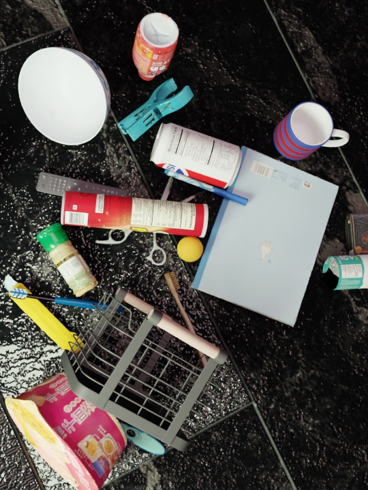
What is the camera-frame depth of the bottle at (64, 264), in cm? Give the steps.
Edge pixels: (46, 227), (88, 291)
Actual size across the line of sight: about 11.4 cm
Size in the image = sqrt((88 - 46)^2 + (291 - 227)^2) = 77 px
Focal length: about 630 px
Distance = focal length * actual size / size in the image = 630 * 11.4 / 77 = 93.3 cm
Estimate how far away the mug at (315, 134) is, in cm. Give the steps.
Edge pixels: (281, 155), (328, 112)
Actual size across the line of sight: about 10.5 cm
Size in the image = sqrt((328 - 281)^2 + (155 - 112)^2) = 64 px
Distance = focal length * actual size / size in the image = 630 * 10.5 / 64 = 103.4 cm
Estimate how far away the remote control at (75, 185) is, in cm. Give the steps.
Edge pixels: (38, 177), (127, 196)
Actual size across the line of sight: about 14.1 cm
Size in the image = sqrt((127 - 38)^2 + (196 - 177)^2) = 91 px
Distance = focal length * actual size / size in the image = 630 * 14.1 / 91 = 97.6 cm
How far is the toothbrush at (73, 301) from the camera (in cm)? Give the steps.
Edge pixels: (8, 292), (123, 308)
Actual size across the line of sight: about 17.2 cm
Size in the image = sqrt((123 - 8)^2 + (308 - 292)^2) = 116 px
Distance = focal length * actual size / size in the image = 630 * 17.2 / 116 = 93.4 cm
